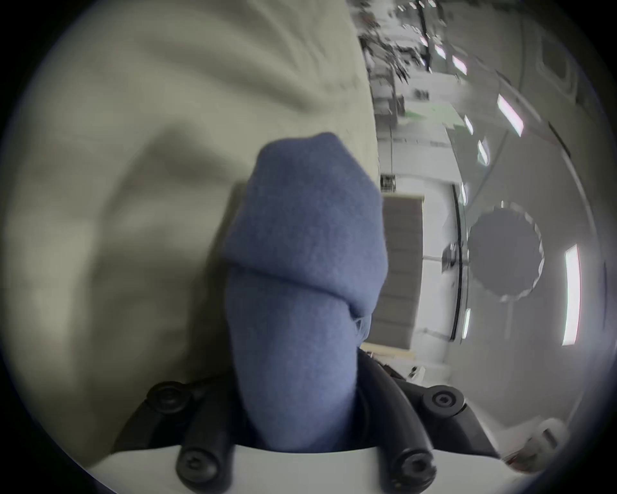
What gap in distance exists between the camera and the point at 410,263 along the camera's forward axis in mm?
1109

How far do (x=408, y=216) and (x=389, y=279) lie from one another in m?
0.520

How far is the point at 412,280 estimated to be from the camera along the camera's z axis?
3.493 ft

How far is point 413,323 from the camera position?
3.169 ft

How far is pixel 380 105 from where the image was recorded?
10.554ft

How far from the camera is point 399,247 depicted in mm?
1178

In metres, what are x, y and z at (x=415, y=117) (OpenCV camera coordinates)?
(2.067, -2.537, 2.544)

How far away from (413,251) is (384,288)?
33.7 cm

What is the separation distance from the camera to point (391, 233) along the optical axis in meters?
1.233

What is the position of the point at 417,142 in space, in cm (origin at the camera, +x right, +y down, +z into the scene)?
(208.5, -201.3, 270.7)

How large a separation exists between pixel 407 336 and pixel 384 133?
3682 millimetres

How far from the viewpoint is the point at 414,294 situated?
1026 mm

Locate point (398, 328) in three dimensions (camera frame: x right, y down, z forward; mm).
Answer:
(562, 500, 980)

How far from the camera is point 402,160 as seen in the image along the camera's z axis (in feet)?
8.715

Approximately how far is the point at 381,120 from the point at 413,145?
1117mm

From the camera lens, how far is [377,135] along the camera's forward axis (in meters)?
3.085
